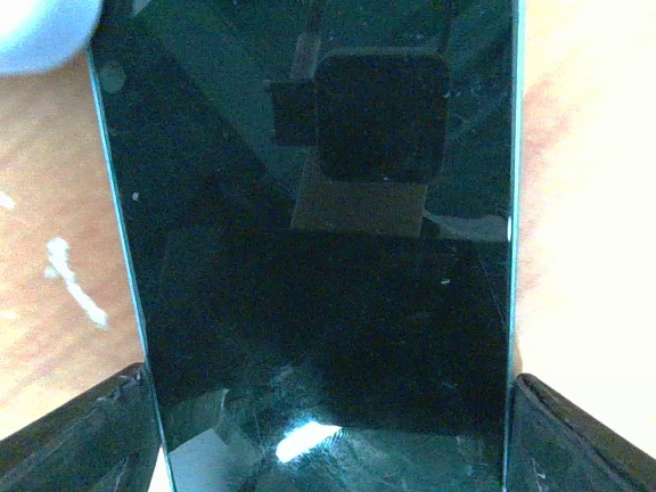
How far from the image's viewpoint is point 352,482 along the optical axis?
3.63 inches

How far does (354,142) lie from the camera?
0.073 metres

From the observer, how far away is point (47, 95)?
0.082 metres

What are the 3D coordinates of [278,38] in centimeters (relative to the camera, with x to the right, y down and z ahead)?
(-0.8, -3.3, 6.9)

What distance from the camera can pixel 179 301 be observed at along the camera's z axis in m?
0.085

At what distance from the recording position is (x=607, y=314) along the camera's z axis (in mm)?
92

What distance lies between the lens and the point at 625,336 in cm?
9.3

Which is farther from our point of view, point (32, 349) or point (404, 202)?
point (32, 349)

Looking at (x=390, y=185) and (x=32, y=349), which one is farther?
(x=32, y=349)

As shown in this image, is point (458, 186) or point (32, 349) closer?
point (458, 186)

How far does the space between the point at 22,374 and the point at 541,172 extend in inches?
4.61

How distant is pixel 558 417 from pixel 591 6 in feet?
0.230

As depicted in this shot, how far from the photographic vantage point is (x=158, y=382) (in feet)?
0.297

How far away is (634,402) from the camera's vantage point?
0.319 ft

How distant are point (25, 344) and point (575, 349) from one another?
118 mm

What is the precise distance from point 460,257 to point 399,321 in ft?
0.052

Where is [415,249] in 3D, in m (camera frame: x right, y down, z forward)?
(0.015, 0.001, 0.077)
